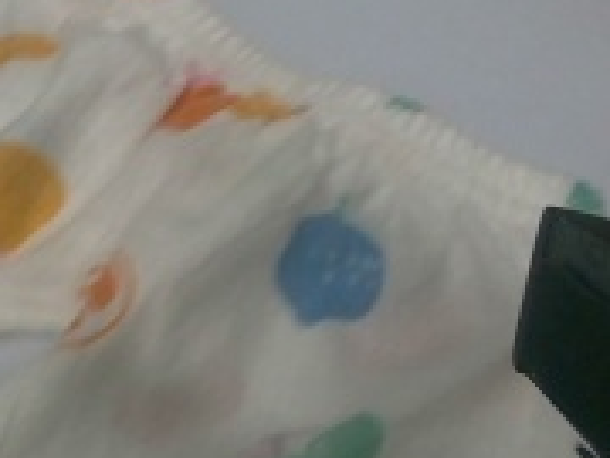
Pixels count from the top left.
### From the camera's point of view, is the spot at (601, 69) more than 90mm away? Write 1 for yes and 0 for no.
1

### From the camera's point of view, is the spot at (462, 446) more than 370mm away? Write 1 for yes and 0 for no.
0

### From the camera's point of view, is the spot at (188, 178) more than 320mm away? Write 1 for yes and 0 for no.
0

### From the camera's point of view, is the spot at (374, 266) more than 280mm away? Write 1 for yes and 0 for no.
0

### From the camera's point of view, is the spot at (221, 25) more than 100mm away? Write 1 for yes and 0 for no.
1

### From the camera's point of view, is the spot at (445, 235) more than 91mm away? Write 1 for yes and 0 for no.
1

